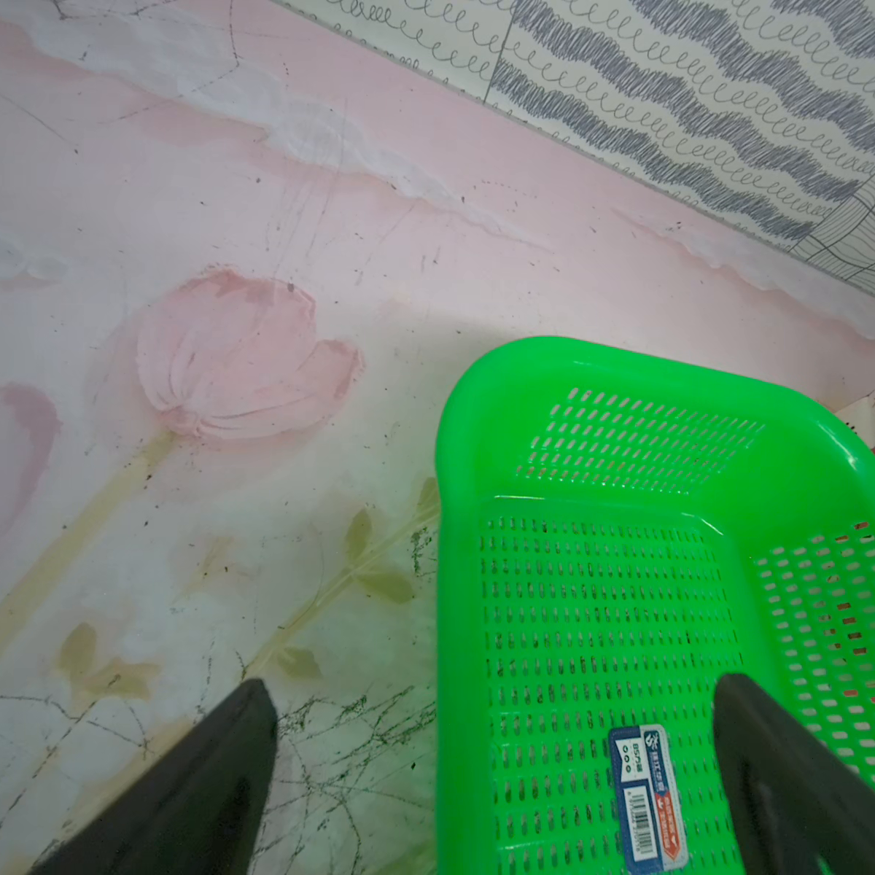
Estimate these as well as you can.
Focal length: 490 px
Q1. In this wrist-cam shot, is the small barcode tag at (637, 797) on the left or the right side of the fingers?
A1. right

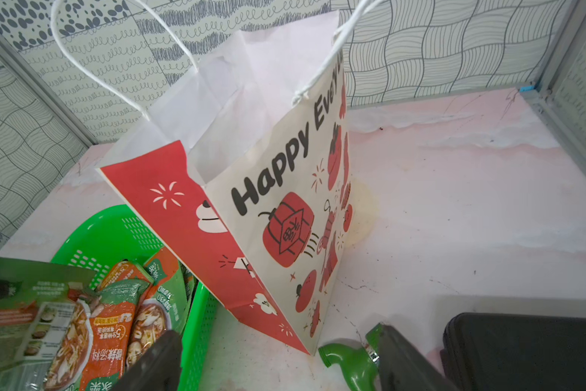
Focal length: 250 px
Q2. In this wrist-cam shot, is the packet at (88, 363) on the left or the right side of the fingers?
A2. left

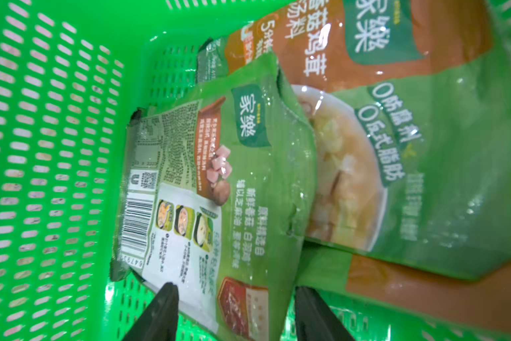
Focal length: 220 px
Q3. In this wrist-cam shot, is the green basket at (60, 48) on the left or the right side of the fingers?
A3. left

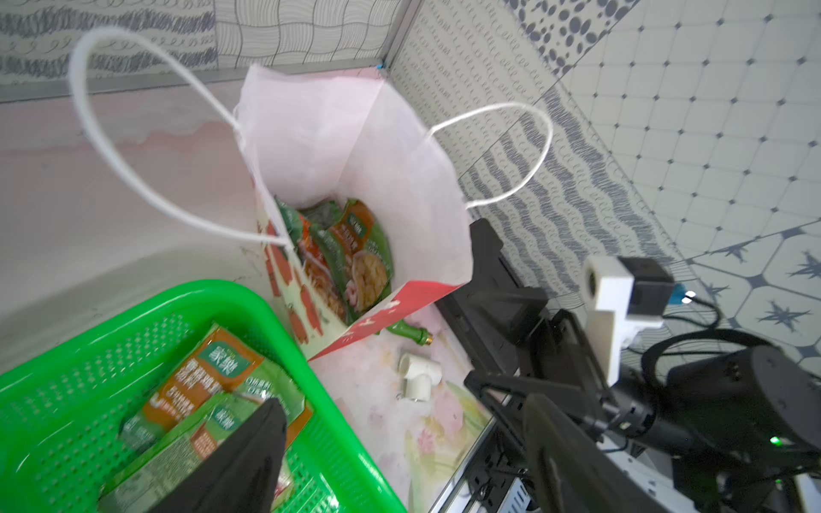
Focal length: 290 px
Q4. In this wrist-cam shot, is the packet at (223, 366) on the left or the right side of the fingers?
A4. left

